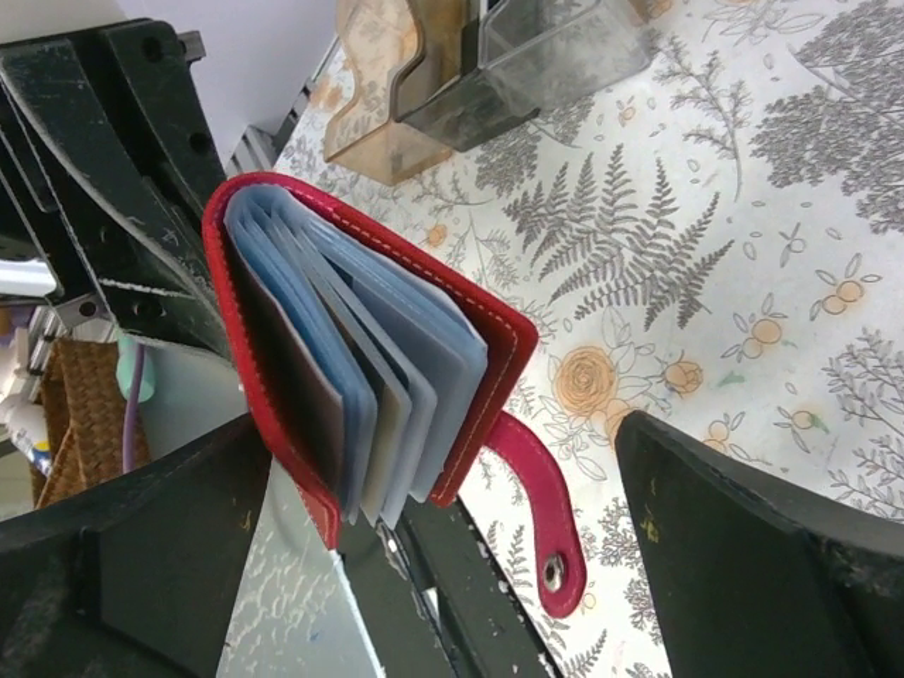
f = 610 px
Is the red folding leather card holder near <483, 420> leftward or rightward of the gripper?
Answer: right
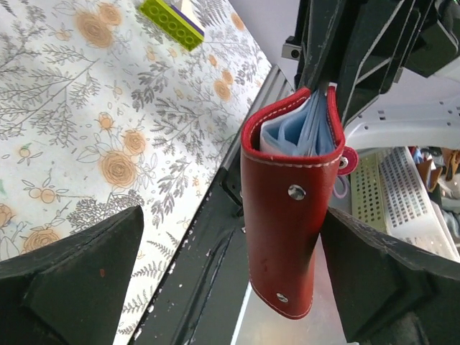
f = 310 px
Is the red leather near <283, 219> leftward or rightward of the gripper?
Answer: right
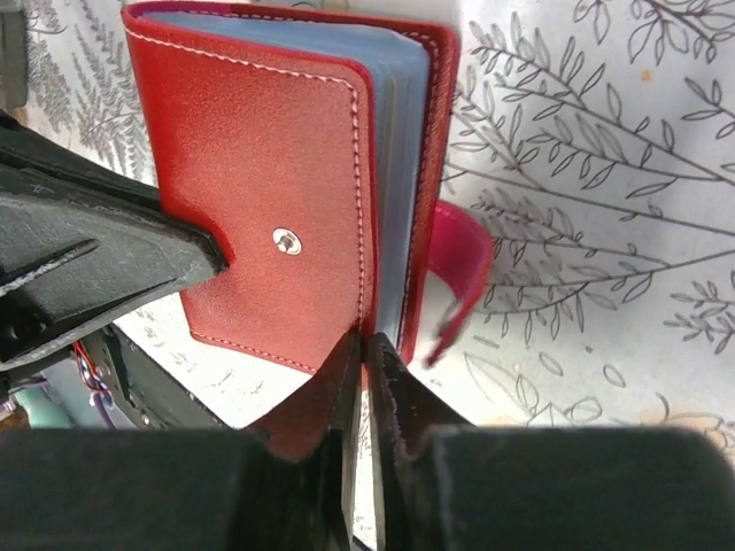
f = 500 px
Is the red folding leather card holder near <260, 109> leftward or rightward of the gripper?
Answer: left
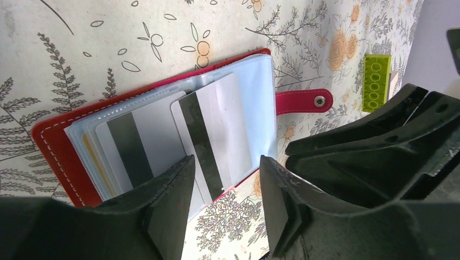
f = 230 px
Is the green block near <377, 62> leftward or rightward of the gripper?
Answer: right
